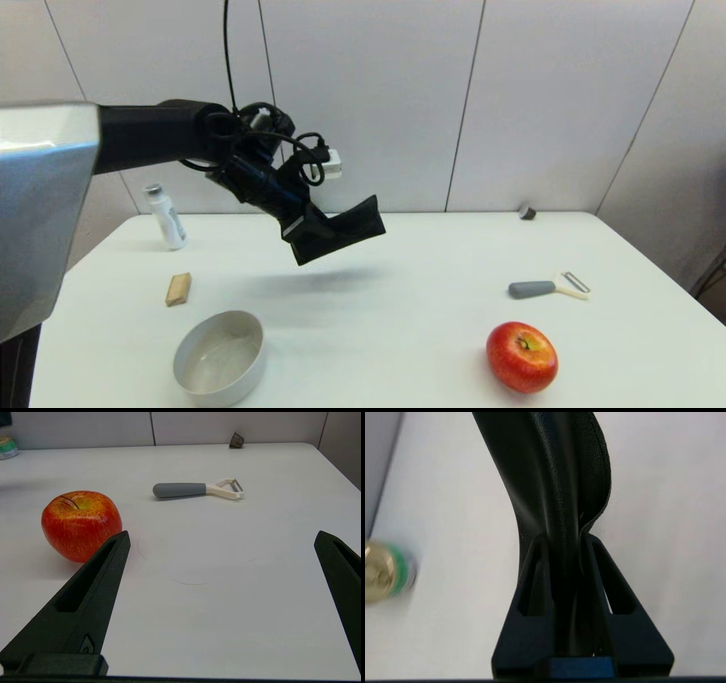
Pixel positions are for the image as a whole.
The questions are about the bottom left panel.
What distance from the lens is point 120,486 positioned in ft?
1.60

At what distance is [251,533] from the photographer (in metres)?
0.35

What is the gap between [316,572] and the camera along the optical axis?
0.921 feet

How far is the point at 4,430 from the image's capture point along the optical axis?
0.68 metres

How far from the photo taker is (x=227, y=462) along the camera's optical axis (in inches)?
21.11

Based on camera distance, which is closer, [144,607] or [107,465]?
[144,607]

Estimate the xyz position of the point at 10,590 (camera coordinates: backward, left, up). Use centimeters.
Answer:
(-31.0, 20.6, -5.2)

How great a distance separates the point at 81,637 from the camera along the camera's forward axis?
82 mm

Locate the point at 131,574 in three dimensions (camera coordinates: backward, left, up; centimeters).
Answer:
(-31.0, 6.0, -3.3)

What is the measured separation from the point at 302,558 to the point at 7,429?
2.559 ft

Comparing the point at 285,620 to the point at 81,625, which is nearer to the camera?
the point at 81,625

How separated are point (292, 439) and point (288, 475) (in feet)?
0.63

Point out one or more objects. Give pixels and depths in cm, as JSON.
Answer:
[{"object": "apple", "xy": [81, 525], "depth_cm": 27.5}]

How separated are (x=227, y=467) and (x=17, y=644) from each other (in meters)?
0.51

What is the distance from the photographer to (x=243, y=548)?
323 mm

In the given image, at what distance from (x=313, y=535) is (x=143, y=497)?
0.954ft

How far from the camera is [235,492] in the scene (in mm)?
410

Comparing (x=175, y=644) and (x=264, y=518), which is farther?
(x=264, y=518)
